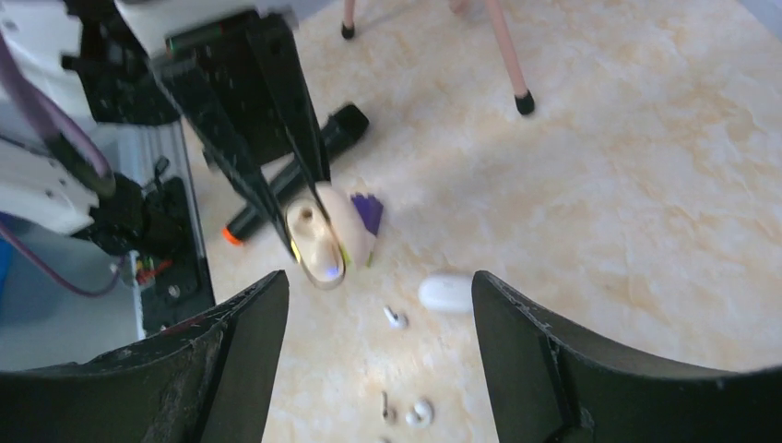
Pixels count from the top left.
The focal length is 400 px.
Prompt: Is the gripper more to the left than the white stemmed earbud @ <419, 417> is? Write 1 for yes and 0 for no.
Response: 1

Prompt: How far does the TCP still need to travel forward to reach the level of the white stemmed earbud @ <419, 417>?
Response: 30 mm

